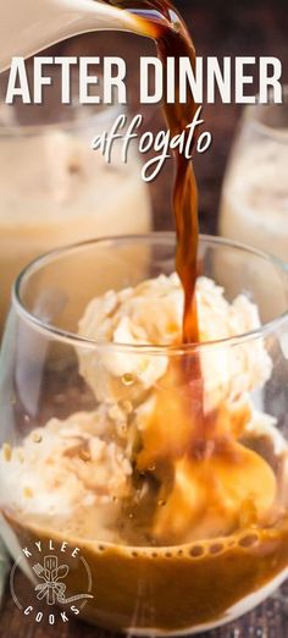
Q: The scoop of vanilla ice cream at (165, 328) — depth (millimeters)?
A: 478 millimetres
Q: What does the scoop of vanilla ice cream at (165, 328) measure lengthwise (millimeters)?
A: 48 millimetres
